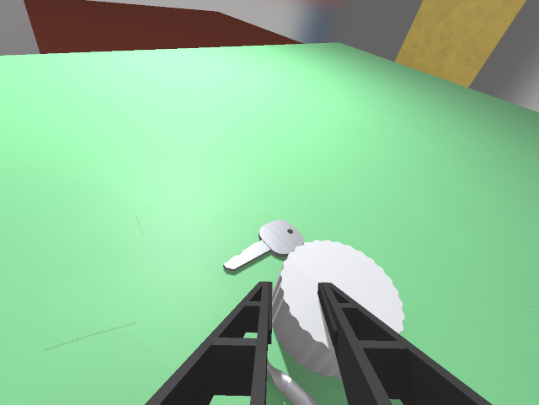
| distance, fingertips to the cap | 0.009m |
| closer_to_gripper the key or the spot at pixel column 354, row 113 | the key |
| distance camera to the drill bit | 0.106m |
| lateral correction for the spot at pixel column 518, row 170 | right |
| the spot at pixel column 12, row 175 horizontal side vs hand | left |
